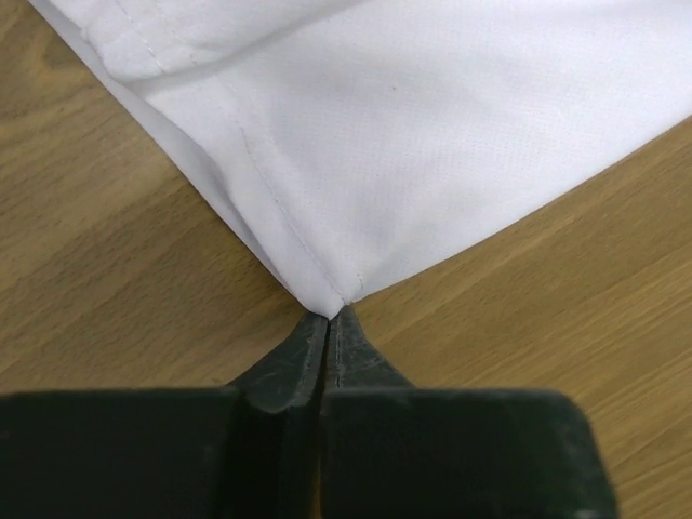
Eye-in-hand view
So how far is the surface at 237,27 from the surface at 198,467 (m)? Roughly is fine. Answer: 0.11
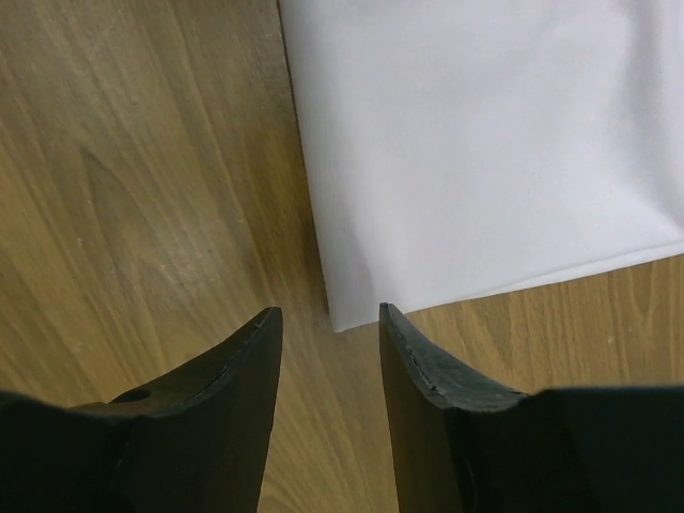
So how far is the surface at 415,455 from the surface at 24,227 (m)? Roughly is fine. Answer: 0.16
